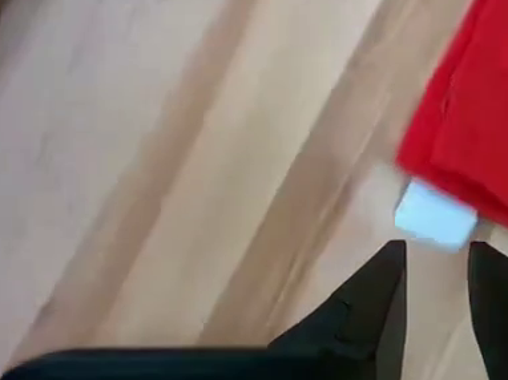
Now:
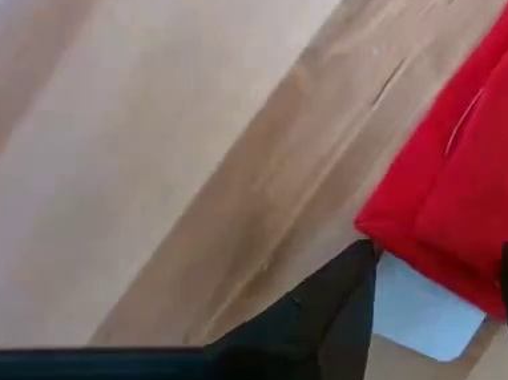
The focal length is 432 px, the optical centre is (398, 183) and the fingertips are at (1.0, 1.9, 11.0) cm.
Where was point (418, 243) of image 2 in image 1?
[434, 171]
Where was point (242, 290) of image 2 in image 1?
[329, 211]
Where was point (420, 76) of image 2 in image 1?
[418, 68]
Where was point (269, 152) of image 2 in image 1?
[335, 124]
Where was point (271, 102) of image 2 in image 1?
[332, 97]
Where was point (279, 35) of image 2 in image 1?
[332, 51]
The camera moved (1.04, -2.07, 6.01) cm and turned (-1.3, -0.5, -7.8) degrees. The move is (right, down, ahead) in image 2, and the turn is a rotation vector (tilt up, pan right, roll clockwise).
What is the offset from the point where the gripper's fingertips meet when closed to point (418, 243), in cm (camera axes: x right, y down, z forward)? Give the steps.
Same point in image 1: (434, 171)
Lens distortion: small
Corrected for the turn = (434, 171) rotated by (1.3, 0.5, 7.8) degrees = (440, 166)
Disparity in y = 166 - 243 = -77 px
Pixels from centre = 166 - 183 = -17 px
Depth = (focal length * move down - pixels from centre * move ahead) / disparity = (432 * (-2.07) - (-17) * 6.01) / (-77) = (-894.24 - (-102.17)) / (-77) = -792.07 / (-77) = 10.3 cm
Right of the camera = (x - centre x) * depth / focal length = (418 - 398) * 10.3 / 432 = 0.5 cm
Down from the camera = (y - centre y) * depth / focal length = (243 - 183) * 10.3 / 432 = 1.4 cm
Offset = (right, down, depth) - fingertips = (0.5, 1.4, 10.3) - (1.0, 1.9, 11.0) = (-0.5, -0.5, -0.7) cm
Between the fingers? yes
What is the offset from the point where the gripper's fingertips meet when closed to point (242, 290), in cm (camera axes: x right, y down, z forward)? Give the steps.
Same point in image 1: (329, 211)
Lens distortion: small
Corrected for the turn = (329, 211) rotated by (1.3, 0.5, 7.8) degrees = (330, 192)
Disparity in y = 192 - 290 = -98 px
Pixels from centre = 192 - 183 = 9 px
Depth = (focal length * move down - pixels from centre * move ahead) / disparity = (432 * (-2.07) - 9 * 6.01) / (-98) = (-894.24 - 54.09) / (-98) = -948.33 / (-98) = 9.7 cm
Right of the camera = (x - centre x) * depth / focal length = (242 - 398) * 9.7 / 432 = -3.5 cm
Down from the camera = (y - centre y) * depth / focal length = (290 - 183) * 9.7 / 432 = 2.4 cm
Offset = (right, down, depth) - fingertips = (-3.5, 2.4, 9.7) - (1.0, 1.9, 11.0) = (-4.5, 0.5, -1.3) cm
Between the fingers? maybe
